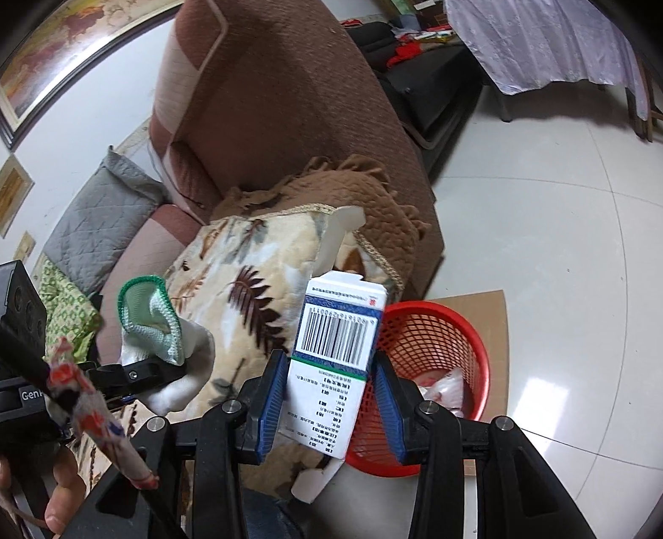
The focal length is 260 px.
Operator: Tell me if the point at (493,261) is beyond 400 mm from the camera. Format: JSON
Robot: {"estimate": true}
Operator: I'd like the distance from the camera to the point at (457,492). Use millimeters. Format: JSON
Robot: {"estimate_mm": 38}
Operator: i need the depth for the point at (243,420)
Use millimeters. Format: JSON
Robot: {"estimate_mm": 69}
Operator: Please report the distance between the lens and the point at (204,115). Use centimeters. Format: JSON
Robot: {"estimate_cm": 56.3}
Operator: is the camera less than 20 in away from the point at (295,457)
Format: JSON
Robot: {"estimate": true}
